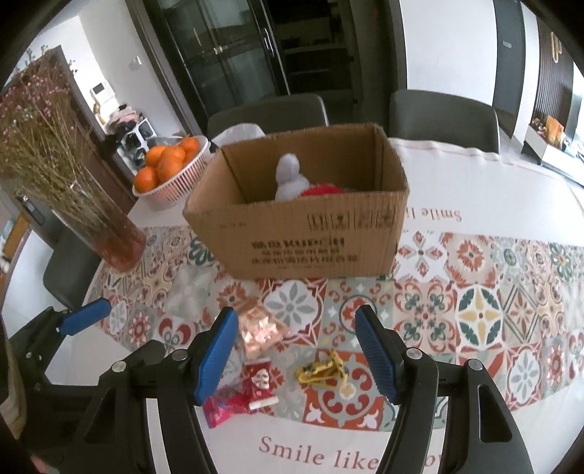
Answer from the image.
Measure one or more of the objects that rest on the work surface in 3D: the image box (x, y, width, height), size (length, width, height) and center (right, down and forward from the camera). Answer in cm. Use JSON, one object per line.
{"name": "red snack packet", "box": [243, 358, 36, 53], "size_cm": [6.3, 3.7, 2.9], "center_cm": [-4.1, 17.7, 22.9]}
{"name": "yellow plastic toy", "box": [296, 350, 52, 37], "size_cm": [5.5, 4.3, 2.7], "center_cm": [3.6, 15.9, 22.1]}

